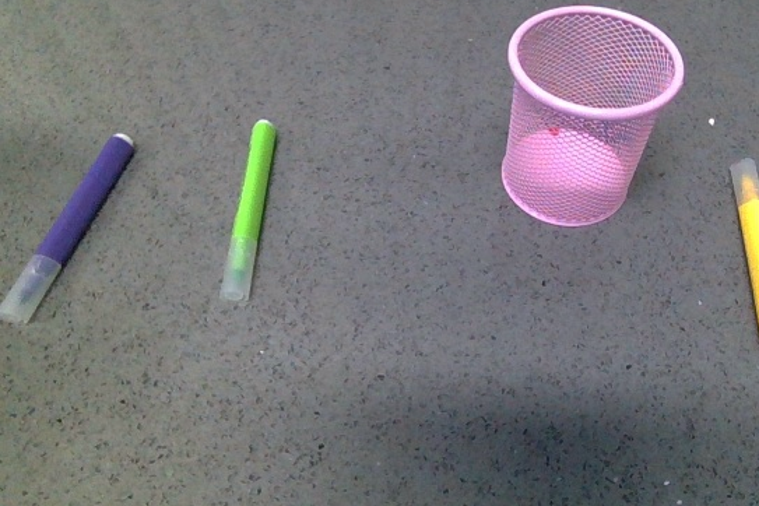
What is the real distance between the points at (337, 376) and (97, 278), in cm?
15.7
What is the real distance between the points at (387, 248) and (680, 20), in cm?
33.3
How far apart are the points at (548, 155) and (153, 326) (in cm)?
23.5
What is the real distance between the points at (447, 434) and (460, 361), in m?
0.036
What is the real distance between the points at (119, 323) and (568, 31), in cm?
30.2
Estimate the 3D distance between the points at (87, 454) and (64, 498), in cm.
1.8
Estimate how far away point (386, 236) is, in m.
0.330
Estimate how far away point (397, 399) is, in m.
0.271
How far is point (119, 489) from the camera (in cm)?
24.7
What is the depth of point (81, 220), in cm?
33.4
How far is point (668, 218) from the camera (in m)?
0.342
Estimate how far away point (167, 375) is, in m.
0.279
